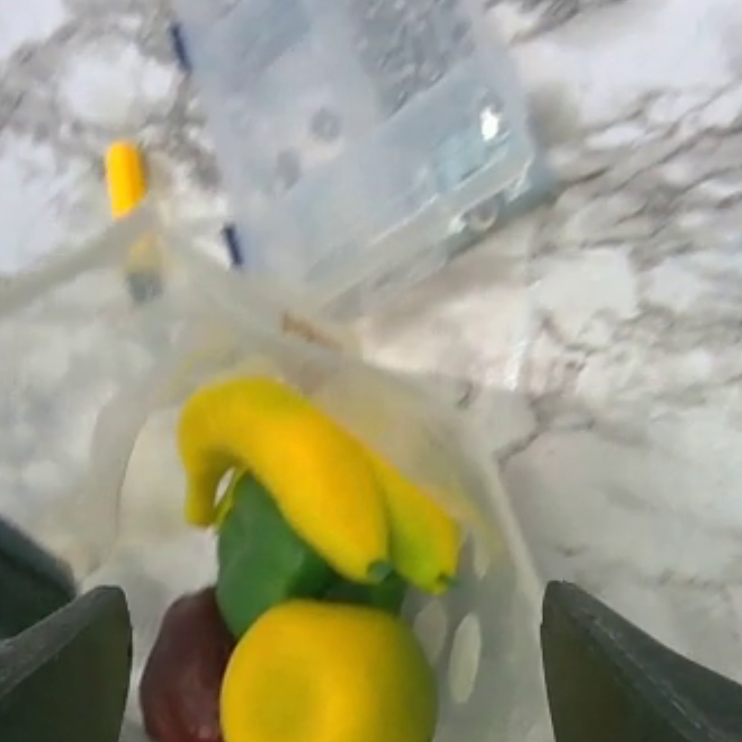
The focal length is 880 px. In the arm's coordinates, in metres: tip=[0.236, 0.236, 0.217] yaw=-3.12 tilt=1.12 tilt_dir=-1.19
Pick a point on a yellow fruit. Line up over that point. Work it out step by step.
Yellow fruit: at (330, 693)
Spot straight below the gripper: (692, 600)
Error right in the picture ≈ -0.080 m
Error up in the picture ≈ -0.026 m
Picture right, in the arm's axes = (cos(yaw), sin(yaw)) = (cos(-3.12), sin(-3.12)) = (-1.000, -0.022)
Picture up, in the arm's axes = (-sin(yaw), cos(yaw)) = (0.022, -1.000)
Move = error right * picture right + error up * picture up = -0.080 * (-1.000, -0.022) + (-0.026) * (0.022, -1.000) = (0.079, 0.028) m
Target = tip + move = (0.236, 0.236) + (0.079, 0.028) = (0.315, 0.264) m
Distance to move = sqrt(0.079^2 + 0.028^2) = 0.084 m
Lined up already (within 0.02 m)? 0.084 >= 0.02, so no
